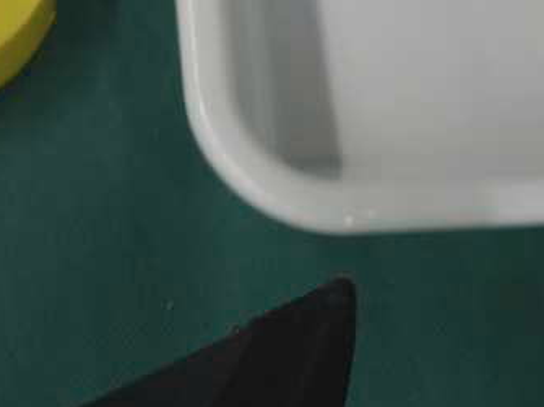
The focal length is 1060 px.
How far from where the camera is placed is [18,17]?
244 mm

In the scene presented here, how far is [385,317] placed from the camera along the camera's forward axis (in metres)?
0.255

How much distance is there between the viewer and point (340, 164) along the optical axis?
10.45 inches

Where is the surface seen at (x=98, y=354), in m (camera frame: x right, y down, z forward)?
(-0.039, 0.034, 0.241)

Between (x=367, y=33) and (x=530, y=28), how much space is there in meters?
0.046

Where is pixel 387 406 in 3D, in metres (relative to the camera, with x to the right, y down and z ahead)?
(0.027, 0.048, 0.248)

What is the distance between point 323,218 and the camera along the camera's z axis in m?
0.218

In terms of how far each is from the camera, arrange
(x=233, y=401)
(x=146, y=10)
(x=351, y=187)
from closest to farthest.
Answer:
(x=233, y=401) → (x=351, y=187) → (x=146, y=10)

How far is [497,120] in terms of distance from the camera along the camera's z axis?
0.277 metres

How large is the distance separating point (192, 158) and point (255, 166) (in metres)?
0.047

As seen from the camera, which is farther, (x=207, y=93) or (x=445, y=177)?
(x=445, y=177)

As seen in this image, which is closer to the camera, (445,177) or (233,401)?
(233,401)

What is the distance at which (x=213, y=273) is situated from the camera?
0.826ft

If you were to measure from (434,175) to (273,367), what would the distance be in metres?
0.164

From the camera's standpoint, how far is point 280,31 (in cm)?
27.5

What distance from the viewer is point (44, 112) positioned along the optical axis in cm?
25.8

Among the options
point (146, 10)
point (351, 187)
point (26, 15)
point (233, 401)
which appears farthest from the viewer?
point (146, 10)

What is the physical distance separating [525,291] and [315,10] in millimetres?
91

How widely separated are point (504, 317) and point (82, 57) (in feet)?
0.401

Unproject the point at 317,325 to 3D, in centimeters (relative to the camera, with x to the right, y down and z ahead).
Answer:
(0.6, 1.5, 12.8)

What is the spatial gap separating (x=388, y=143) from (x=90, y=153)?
7.4 cm

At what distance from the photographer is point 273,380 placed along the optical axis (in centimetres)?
10.8

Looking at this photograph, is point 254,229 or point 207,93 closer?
point 207,93
